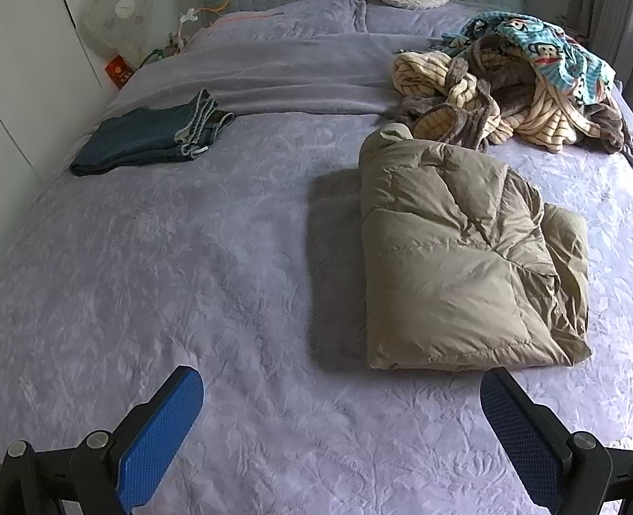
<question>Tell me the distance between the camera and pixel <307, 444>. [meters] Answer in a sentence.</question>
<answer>Looking through the camera, pixel <307, 444> is about 0.340 meters away.</answer>
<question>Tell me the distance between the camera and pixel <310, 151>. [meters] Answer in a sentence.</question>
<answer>Looking through the camera, pixel <310, 151> is about 0.627 meters away.</answer>
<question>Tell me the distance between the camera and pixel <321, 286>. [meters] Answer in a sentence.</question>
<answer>Looking through the camera, pixel <321, 286> is about 0.458 meters away.</answer>
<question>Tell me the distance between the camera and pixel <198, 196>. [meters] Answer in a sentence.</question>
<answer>Looking through the camera, pixel <198, 196> is about 0.584 meters away.</answer>
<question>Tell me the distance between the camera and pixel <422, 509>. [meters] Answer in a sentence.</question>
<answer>Looking through the camera, pixel <422, 509> is about 0.268 meters away.</answer>
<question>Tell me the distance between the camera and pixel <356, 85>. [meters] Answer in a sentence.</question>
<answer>Looking through the camera, pixel <356, 85> is about 0.736 meters away.</answer>
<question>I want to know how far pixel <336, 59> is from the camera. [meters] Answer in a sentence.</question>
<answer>The distance from the camera to pixel <336, 59> comes out to 0.843 meters.</answer>
